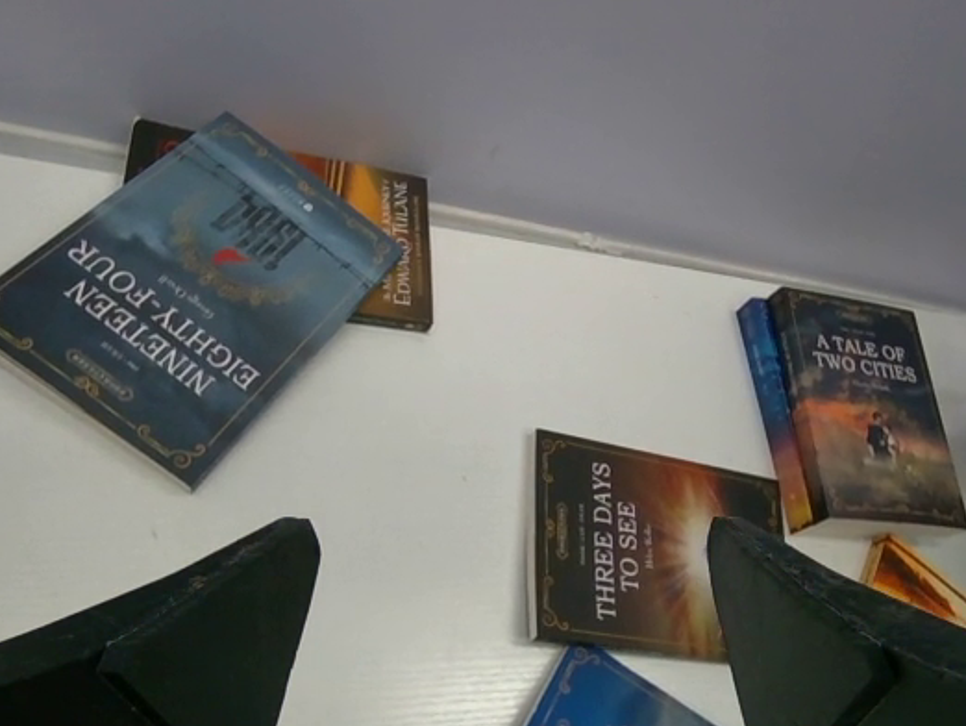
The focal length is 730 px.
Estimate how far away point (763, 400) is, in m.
0.608
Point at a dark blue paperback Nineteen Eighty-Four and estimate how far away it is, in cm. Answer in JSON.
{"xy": [171, 295], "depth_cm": 41.4}
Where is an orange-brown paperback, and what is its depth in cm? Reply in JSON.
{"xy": [411, 276], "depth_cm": 50.6}
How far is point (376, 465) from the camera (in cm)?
45.5
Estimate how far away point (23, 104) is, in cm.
44.5
